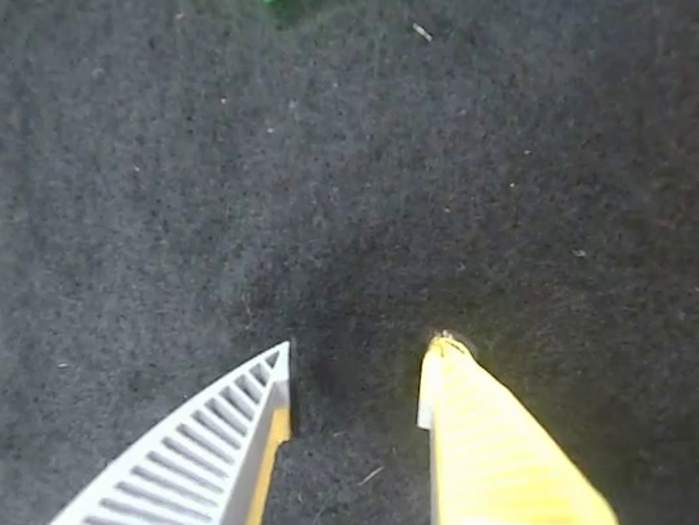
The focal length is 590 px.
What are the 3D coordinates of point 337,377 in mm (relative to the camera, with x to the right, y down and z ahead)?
(-3, 27, 139)

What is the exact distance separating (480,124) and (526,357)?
5.3cm

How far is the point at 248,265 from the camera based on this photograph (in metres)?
0.138

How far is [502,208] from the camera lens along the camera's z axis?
0.131 m

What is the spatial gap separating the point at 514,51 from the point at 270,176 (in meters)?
0.059

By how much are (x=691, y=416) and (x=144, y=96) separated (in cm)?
14.2

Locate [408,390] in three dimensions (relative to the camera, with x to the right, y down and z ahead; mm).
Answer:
(14, 30, 138)

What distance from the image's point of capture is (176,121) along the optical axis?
0.450 ft

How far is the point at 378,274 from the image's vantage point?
13.5cm

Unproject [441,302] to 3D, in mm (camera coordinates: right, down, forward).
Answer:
(21, 9, 134)

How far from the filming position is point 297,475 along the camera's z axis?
144 mm

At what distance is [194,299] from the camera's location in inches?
5.56

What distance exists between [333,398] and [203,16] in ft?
0.303

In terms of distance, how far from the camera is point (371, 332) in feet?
0.448

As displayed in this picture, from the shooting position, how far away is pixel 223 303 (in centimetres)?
14.0

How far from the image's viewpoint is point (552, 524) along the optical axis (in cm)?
8.0

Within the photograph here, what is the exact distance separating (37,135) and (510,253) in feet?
0.374

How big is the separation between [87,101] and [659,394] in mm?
145
